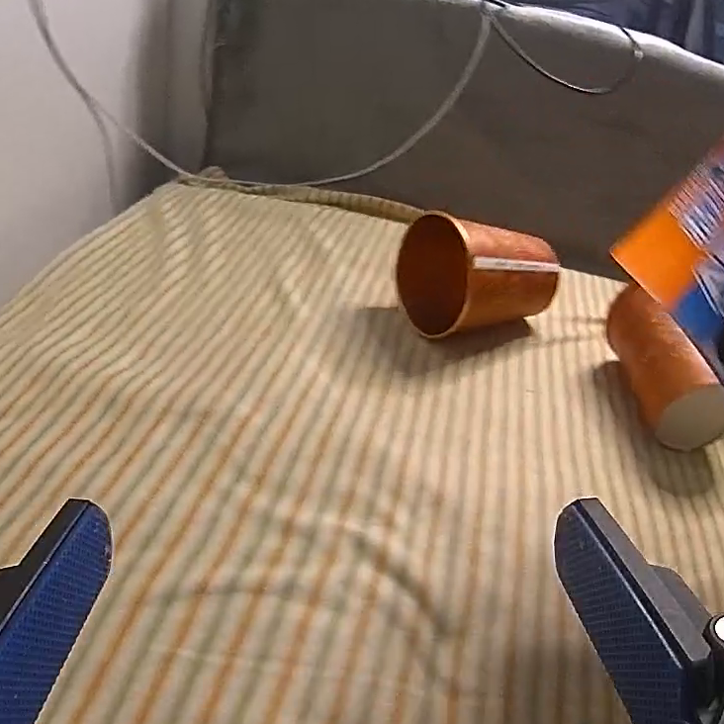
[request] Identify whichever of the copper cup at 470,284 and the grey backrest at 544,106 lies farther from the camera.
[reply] The grey backrest
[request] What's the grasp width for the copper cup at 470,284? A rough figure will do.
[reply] 6 cm
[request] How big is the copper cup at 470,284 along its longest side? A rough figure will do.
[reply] 10 cm
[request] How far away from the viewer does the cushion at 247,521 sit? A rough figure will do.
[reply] 22 cm
